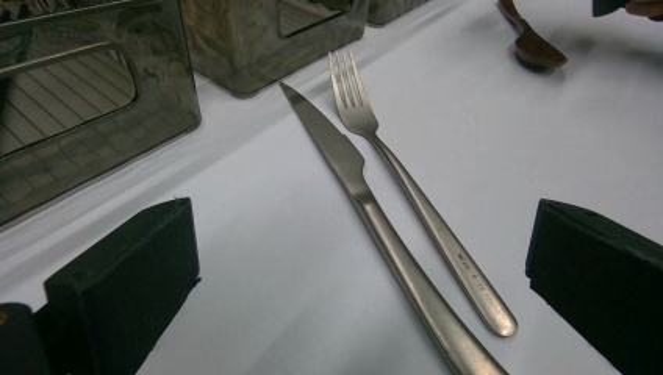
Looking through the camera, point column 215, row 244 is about 15.8 centimetres away.
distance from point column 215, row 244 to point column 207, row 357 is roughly 4.9 centimetres
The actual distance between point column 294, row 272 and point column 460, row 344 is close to 7.5 centimetres.
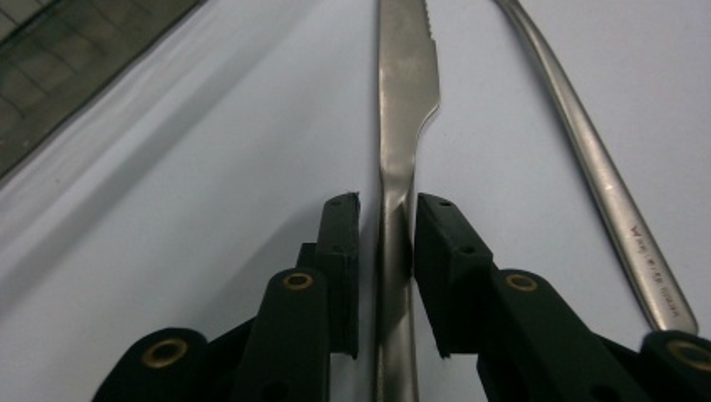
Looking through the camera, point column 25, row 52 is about 9.5 centimetres away.
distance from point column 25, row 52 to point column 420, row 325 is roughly 12.6 centimetres
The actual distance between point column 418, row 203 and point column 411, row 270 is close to 1.8 centimetres.
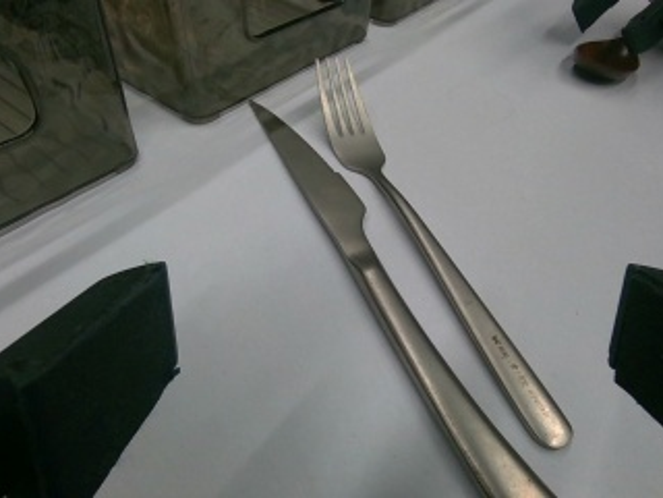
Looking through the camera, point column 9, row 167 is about 15.9 centimetres away.
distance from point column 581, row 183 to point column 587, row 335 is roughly 9.4 centimetres
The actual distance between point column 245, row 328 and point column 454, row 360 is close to 7.2 centimetres.
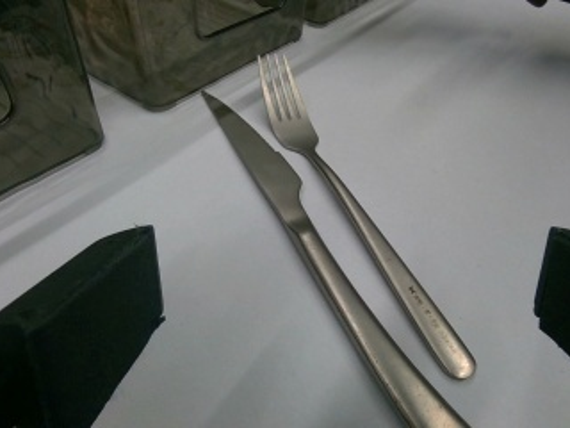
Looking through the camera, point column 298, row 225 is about 17.6 centimetres away.
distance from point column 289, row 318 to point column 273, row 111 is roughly 12.9 centimetres
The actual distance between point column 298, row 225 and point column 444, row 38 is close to 27.1 centimetres.
